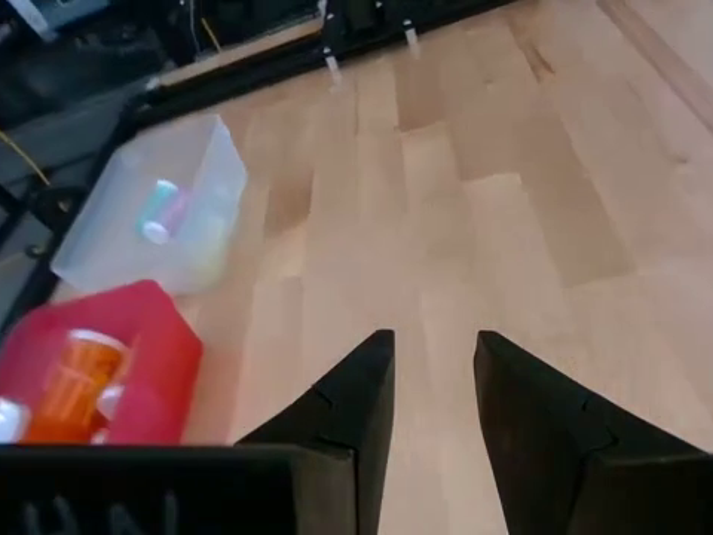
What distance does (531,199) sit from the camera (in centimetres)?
37.3

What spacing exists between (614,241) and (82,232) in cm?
45.6

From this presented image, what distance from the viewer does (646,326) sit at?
27.3 centimetres

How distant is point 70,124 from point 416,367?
4496 millimetres

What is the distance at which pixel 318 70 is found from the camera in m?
0.673

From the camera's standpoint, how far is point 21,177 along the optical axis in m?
3.513

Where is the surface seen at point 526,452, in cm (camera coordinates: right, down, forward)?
(2.6, 2.8, 7.2)

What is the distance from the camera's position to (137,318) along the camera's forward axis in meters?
0.386

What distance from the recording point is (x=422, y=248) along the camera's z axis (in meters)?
0.381

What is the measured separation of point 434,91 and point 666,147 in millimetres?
255

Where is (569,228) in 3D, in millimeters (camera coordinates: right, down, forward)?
(156, -29, 341)

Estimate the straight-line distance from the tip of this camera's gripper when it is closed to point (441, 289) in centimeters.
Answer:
24.3

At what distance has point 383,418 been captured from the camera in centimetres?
8.5

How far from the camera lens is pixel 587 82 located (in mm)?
448

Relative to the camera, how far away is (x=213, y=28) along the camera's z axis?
107.48 inches

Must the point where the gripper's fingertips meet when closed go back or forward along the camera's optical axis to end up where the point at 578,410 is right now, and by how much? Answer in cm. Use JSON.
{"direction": "back", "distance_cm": 4.3}

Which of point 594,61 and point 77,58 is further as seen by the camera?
point 77,58

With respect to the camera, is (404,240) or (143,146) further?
(143,146)

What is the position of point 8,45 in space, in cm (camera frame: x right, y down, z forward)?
(-142.5, -91.2, 208.0)

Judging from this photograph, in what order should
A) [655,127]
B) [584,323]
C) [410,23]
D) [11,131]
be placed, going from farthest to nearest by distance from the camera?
[11,131], [410,23], [655,127], [584,323]

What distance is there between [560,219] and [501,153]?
0.101 m

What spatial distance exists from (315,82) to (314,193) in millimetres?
243

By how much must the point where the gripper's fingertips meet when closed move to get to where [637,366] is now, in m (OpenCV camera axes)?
(0.141, 0.036, 0.151)

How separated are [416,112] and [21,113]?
437.2cm

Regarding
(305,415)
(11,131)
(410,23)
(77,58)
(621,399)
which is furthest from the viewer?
(11,131)

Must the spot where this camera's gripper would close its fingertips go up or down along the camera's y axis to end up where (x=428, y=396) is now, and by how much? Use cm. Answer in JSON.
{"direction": "down", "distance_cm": 6.0}

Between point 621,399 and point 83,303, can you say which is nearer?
point 621,399
